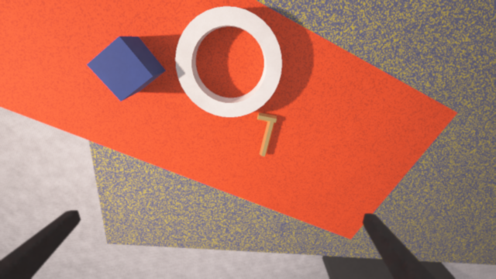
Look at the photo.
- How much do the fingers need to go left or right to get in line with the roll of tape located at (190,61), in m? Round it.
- 0.05 m left
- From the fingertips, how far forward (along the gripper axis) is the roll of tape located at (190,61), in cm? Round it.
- 18 cm
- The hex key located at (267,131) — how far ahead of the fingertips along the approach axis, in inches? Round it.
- 8 in
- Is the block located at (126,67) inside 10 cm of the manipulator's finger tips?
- no
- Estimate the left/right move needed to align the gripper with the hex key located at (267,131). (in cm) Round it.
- 3 cm right
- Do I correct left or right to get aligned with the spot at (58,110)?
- left
